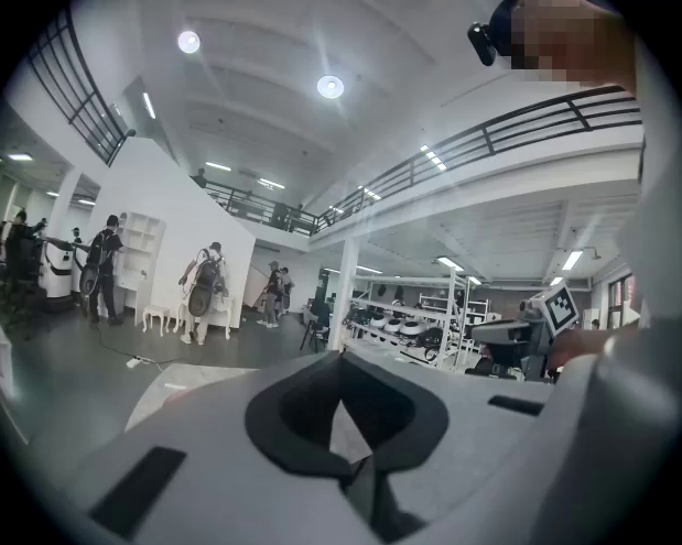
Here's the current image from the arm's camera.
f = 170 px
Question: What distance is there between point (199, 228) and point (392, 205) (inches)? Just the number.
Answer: 138.0

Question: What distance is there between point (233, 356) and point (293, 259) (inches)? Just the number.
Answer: 174.9

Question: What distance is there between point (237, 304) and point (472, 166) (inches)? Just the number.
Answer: 171.8

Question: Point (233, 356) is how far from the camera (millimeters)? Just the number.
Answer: 2064

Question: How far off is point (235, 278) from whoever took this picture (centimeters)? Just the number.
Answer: 303.8

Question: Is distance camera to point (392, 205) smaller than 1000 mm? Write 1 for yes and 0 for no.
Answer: 0

